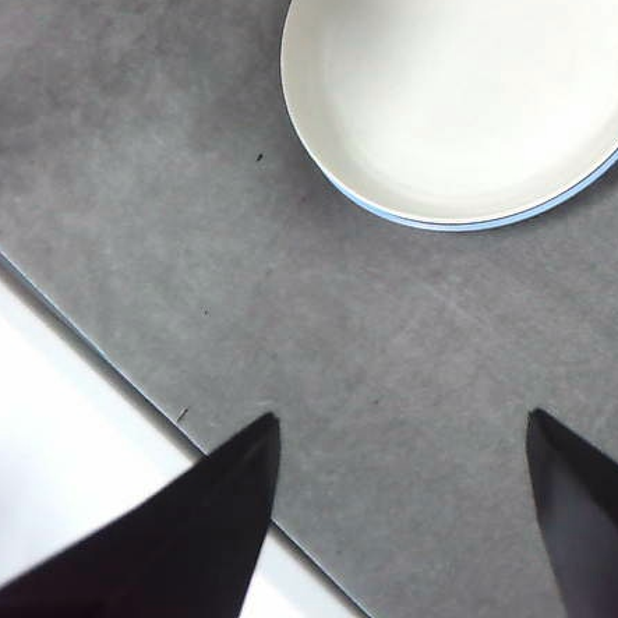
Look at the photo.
Q1. Looking down the gripper's axis, how far ahead of the tips is the white plate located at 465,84?
A. 10.4 inches B. 3.7 inches C. 6.2 inches
A1. A.

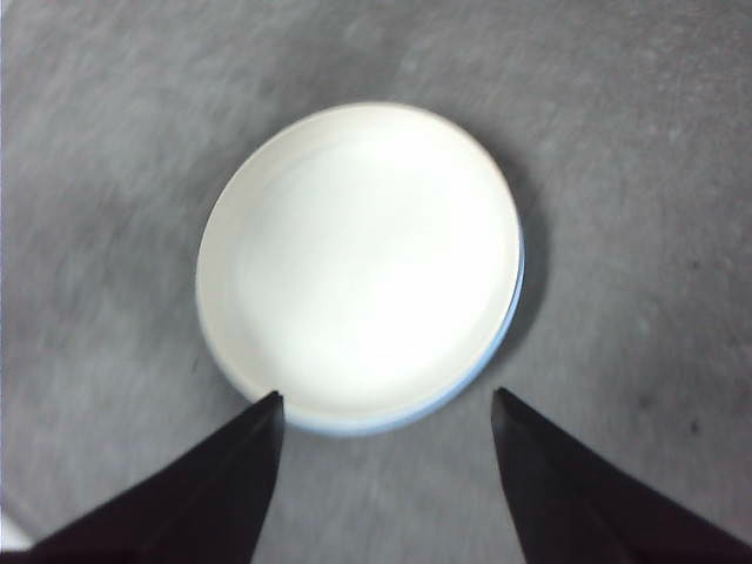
Q2. Looking down the gripper's axis, how far ahead of the tips is the white plate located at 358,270?
A. 5.3 inches B. 13.8 inches C. 8.6 inches D. 22.2 inches
A2. C.

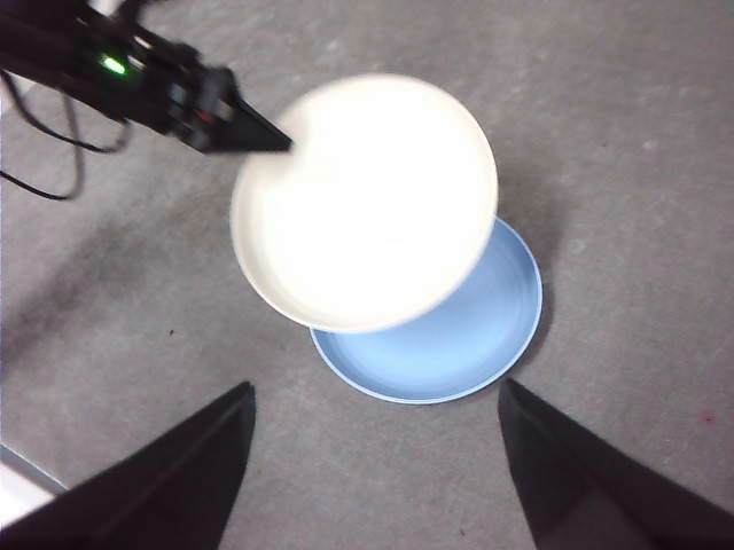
Q3. Looking down the gripper's axis, how far ahead of the tips is the blue plate located at 442,355?
A. 3.9 inches B. 10.7 inches C. 6.4 inches D. 17.7 inches
A3. B.

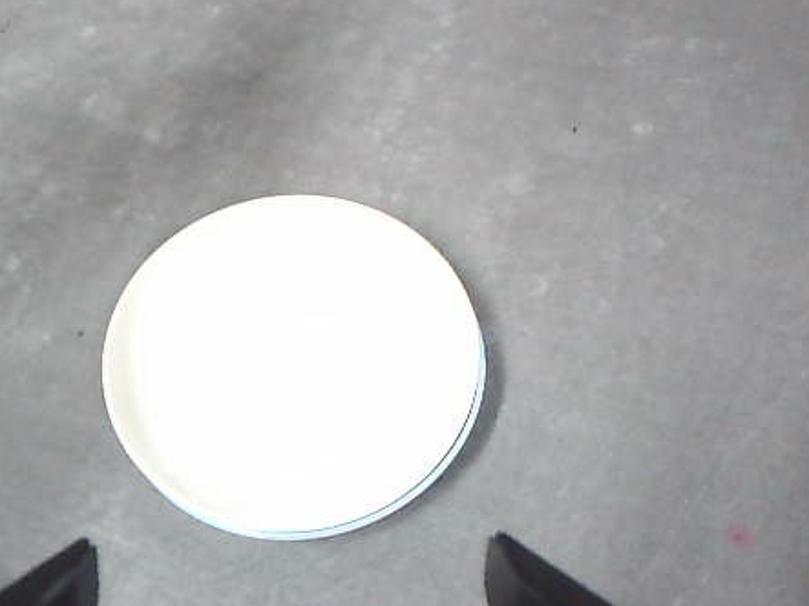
Q4. Looking down the gripper's axis, how far ahead of the tips is the white plate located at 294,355?
A. 13.4 inches B. 9.2 inches C. 4.3 inches D. 6.2 inches
A4. A.

